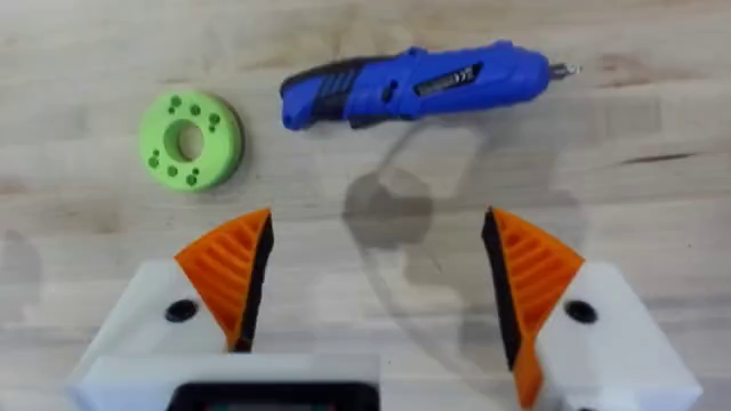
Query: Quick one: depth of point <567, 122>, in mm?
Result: 328mm from the camera.
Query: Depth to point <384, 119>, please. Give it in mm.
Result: 312mm, roughly.
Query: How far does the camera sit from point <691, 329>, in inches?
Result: Somewhere near 12.9in.
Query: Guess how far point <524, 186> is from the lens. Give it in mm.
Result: 338mm or so.
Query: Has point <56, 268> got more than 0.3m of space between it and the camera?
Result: Yes
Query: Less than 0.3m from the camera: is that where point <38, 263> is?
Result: No
